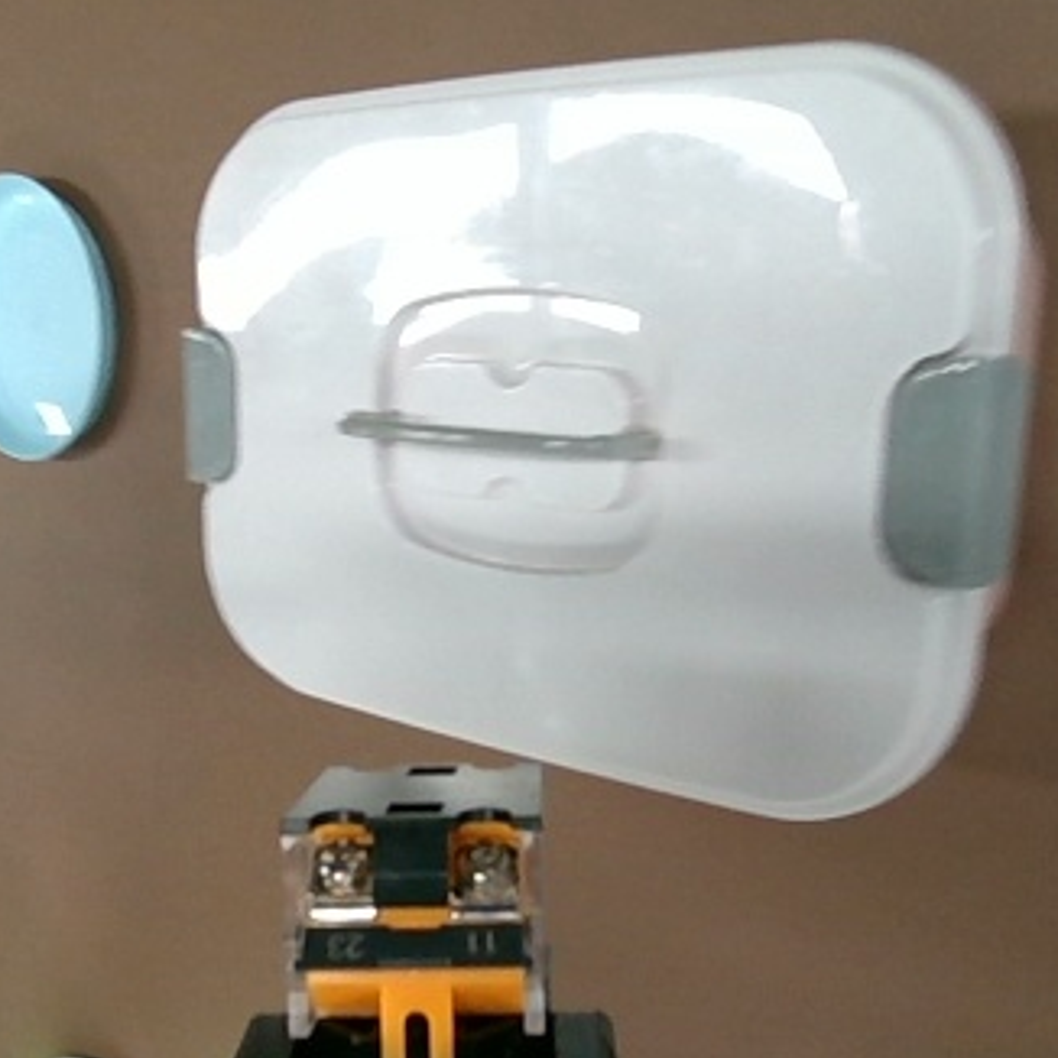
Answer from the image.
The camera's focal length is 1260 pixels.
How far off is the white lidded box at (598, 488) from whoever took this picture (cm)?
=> 43.6 centimetres
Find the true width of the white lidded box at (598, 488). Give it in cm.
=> 24.2 centimetres
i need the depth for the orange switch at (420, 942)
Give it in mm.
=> 140 millimetres
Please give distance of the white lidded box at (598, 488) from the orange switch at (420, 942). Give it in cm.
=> 31.0 centimetres
